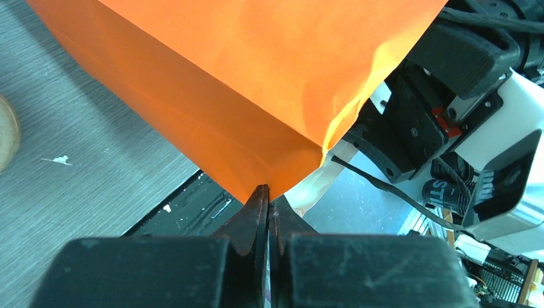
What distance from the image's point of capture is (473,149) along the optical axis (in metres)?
0.150

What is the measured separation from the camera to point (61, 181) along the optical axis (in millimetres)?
266

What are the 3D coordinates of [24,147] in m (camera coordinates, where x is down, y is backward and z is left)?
(-0.008, -0.246, 0.222)

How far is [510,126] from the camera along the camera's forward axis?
12.7 centimetres

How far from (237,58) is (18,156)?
255 millimetres

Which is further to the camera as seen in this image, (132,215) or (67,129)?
(132,215)

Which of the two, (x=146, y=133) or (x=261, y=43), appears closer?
(x=261, y=43)

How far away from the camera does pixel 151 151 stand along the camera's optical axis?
313 millimetres

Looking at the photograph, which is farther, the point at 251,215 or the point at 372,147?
the point at 372,147

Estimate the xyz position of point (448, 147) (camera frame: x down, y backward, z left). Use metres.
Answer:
(-0.005, -0.161, -0.103)

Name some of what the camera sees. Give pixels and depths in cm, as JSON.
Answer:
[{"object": "orange bag", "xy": [256, 77], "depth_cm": 10.5}]

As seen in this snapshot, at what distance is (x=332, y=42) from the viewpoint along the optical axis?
3.90 inches

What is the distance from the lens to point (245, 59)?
0.350ft

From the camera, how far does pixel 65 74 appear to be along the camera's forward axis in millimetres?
256

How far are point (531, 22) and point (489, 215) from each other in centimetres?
9.8

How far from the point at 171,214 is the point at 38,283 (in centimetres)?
13.6

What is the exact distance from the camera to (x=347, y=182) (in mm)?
535

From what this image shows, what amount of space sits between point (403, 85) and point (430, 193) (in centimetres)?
65.3
